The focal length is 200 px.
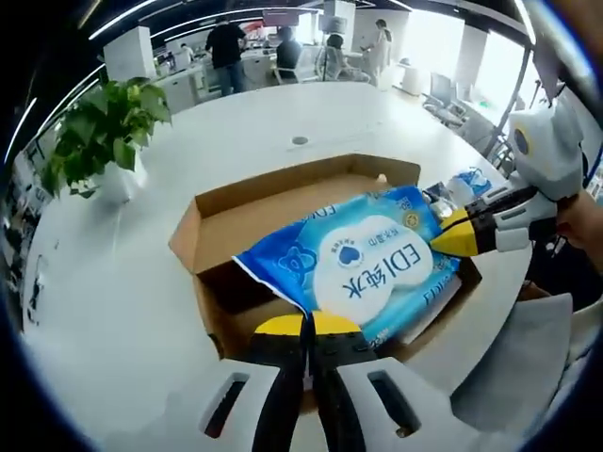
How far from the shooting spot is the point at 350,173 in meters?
0.372

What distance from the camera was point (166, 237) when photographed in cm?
29.0

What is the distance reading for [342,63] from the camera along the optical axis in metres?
2.156

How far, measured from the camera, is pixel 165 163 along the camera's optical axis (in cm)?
42.5

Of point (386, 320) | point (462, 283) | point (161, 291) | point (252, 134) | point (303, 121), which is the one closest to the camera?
point (386, 320)

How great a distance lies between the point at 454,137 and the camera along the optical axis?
0.588 metres

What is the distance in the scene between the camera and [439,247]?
14.9cm

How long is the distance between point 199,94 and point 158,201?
3002 millimetres

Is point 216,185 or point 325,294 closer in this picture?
point 325,294

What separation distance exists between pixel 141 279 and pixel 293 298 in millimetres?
306

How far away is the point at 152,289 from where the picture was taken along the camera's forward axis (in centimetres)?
23.2

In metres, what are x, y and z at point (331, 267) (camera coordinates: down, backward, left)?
(0.030, -0.132, -0.015)

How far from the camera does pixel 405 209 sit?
0.568ft

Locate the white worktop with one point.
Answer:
(114, 312)

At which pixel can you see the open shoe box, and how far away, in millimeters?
(227, 212), 295 millimeters

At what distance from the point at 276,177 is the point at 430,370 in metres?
0.381

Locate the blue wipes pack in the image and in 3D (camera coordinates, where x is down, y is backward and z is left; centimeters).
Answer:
[363, 273], at (3.4, -13.1, -3.8)

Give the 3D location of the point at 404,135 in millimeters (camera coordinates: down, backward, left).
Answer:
(-281, -533, -304)

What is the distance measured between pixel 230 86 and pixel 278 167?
2.497 m

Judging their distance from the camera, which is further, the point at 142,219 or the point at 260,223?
the point at 142,219
